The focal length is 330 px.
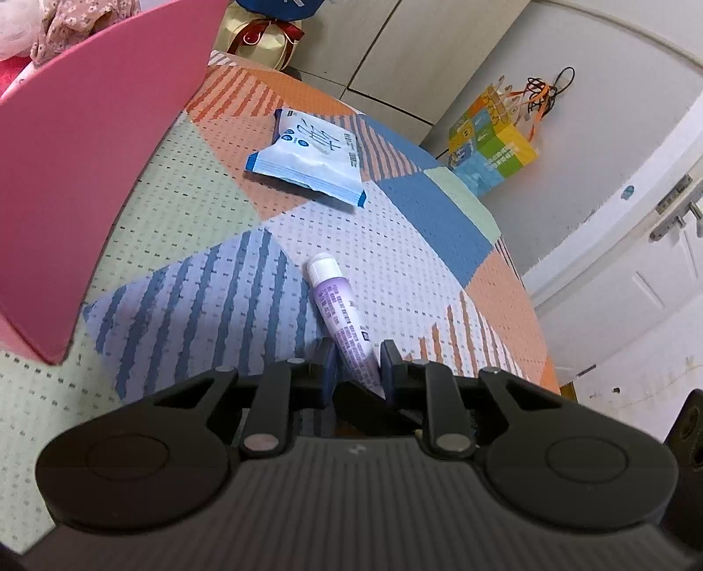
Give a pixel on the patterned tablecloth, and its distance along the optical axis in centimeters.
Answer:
(198, 229), 17.2 centimeters

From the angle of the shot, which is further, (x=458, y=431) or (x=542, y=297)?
(x=542, y=297)

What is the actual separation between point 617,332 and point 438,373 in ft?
4.04

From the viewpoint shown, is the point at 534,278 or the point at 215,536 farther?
the point at 534,278

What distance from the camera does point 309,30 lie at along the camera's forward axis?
2.328 feet

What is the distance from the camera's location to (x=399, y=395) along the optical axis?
0.10 metres

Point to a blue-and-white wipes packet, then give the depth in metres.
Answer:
[308,158], 0.208 metres

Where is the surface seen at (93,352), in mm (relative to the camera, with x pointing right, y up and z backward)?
(-115, -36, -107)

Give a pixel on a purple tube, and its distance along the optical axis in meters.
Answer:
[338, 316], 0.156 meters

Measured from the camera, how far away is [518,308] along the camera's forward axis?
306mm

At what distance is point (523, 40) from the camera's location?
2.371ft

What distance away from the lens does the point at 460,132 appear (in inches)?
30.64

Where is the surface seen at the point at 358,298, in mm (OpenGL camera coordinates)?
(2, -17, -204)

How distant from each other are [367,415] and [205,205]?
151mm

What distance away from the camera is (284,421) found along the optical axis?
0.223 feet

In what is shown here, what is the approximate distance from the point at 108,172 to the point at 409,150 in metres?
0.37

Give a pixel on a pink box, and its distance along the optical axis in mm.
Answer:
(88, 176), 92 mm

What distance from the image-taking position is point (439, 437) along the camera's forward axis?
61 millimetres

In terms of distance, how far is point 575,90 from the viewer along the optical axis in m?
0.56

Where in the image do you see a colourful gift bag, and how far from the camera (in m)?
(492, 149), 0.637 m

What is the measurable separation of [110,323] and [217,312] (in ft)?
0.18

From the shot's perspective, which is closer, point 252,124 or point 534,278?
point 252,124
